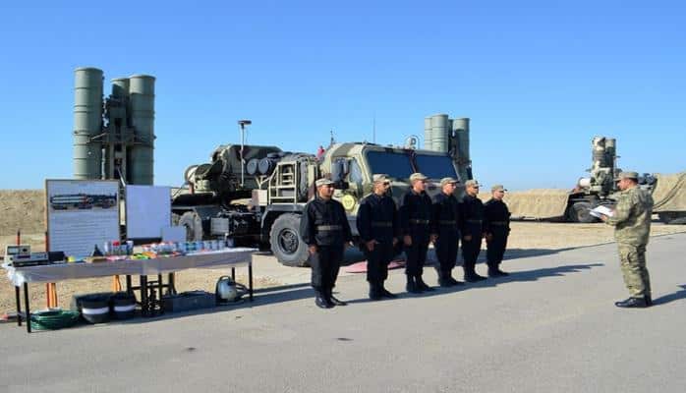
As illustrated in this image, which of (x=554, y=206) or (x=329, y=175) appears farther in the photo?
(x=554, y=206)

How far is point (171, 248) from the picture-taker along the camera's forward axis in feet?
25.7

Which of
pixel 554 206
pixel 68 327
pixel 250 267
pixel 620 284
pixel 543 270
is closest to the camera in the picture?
pixel 68 327

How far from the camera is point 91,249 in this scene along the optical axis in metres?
7.61

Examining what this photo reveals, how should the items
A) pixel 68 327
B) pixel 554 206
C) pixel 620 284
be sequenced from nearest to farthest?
1. pixel 68 327
2. pixel 620 284
3. pixel 554 206

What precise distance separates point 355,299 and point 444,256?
6.32 feet

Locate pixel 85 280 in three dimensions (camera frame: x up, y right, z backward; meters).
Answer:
(-1.49, -4.57, -10.66)

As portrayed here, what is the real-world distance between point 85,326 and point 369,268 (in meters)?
3.70

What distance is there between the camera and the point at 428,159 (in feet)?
43.1

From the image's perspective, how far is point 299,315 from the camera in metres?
7.17

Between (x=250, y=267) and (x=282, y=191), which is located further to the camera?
(x=282, y=191)

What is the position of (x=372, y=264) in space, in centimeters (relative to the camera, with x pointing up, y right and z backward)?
(-96, 42, -843)

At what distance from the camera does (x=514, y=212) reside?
108 feet

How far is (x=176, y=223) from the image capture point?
1561 cm

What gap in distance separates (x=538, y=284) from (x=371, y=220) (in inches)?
121

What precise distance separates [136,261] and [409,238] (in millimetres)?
3862

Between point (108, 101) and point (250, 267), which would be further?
point (108, 101)

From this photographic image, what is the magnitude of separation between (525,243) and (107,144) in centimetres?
1251

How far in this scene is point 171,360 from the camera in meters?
5.27

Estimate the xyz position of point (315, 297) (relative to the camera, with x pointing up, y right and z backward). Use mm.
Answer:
(-1350, -362, -8055)

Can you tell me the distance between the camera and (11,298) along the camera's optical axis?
882 cm

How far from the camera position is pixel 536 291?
8.80 metres

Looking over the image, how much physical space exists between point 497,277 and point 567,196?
2129 centimetres
